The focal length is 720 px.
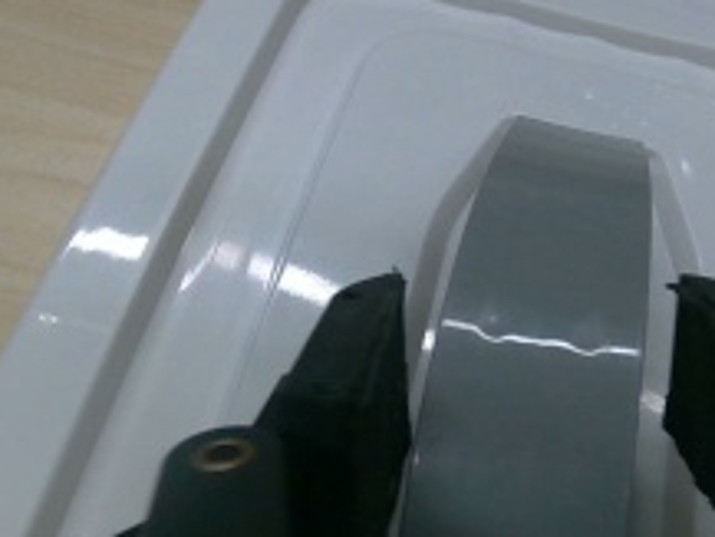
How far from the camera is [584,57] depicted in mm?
160

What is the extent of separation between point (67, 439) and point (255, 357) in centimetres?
3.0

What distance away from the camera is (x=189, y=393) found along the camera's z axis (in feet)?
0.40

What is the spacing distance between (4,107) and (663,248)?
13.8cm

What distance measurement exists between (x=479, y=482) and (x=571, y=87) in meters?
0.11

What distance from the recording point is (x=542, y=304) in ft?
0.26

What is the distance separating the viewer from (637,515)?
0.11 metres

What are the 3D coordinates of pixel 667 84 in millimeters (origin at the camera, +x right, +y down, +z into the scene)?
(71, -43, 157)

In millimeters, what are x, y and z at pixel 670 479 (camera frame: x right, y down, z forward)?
(54, 36, 115)

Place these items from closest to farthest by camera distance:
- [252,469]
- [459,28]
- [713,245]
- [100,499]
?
1. [252,469]
2. [100,499]
3. [713,245]
4. [459,28]

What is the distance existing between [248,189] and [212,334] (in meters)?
0.03

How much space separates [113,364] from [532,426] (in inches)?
2.91

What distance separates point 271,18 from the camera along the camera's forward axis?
0.16 meters

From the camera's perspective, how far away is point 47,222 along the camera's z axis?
0.482 ft

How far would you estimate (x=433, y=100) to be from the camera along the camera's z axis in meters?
0.15

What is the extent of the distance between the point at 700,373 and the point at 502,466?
2.9 cm

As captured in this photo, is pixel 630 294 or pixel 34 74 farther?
pixel 34 74

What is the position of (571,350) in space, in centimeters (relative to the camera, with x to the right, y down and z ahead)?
(2.4, 0.9, 7.6)

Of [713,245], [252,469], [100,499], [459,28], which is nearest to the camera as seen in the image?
[252,469]

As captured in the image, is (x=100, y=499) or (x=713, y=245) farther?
(x=713, y=245)

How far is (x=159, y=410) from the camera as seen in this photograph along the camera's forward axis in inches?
4.77

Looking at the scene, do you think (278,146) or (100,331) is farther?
(278,146)

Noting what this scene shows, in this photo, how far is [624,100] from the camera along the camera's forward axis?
155 millimetres
